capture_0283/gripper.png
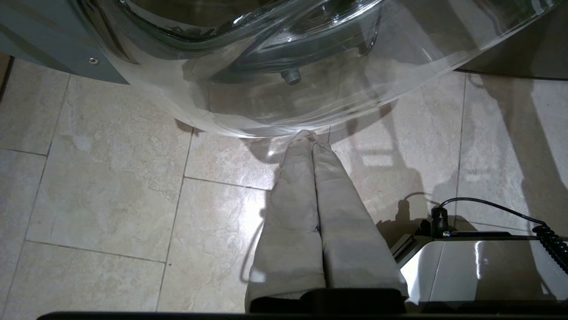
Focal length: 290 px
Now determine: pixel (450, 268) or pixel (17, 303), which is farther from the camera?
Pixel (17, 303).
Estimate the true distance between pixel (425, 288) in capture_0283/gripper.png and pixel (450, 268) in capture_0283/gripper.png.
50 mm.
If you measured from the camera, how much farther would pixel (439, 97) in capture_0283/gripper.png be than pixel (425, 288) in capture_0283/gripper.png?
310 mm.
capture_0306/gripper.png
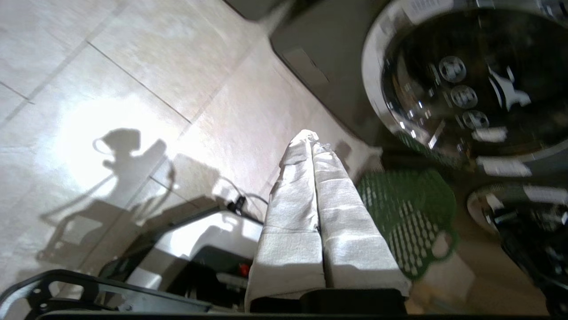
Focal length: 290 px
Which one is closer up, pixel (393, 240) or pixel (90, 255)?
Pixel (90, 255).
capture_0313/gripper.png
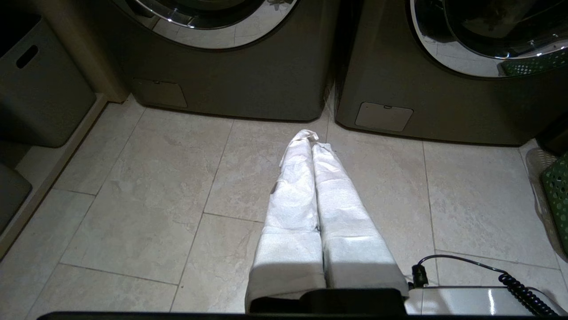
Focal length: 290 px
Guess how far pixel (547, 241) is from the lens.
825 mm.
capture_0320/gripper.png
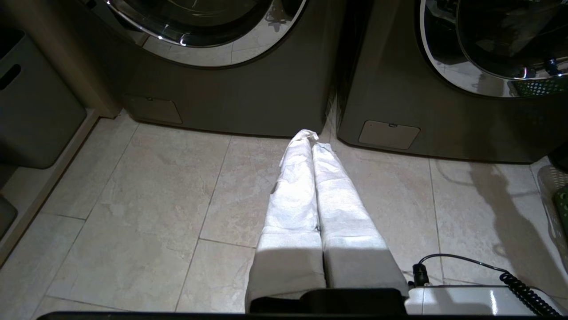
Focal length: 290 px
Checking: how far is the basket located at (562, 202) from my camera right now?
844 mm.
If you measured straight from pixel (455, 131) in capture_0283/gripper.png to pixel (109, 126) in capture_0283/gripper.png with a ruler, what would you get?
889 mm.
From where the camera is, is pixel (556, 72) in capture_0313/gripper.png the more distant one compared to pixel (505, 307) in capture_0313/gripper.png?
Yes.
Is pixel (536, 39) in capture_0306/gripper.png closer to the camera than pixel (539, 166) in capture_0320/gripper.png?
Yes.
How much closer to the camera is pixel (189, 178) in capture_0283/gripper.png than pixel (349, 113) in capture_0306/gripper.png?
395 mm.
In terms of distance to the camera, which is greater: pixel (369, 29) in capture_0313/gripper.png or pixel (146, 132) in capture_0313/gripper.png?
Pixel (146, 132) in capture_0313/gripper.png.
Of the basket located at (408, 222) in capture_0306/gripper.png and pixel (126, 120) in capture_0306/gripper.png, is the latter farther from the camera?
No.
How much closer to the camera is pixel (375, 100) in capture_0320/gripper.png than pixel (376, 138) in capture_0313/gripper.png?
234 mm.
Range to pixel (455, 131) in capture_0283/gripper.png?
737 mm.
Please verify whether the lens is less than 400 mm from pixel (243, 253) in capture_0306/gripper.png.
No.
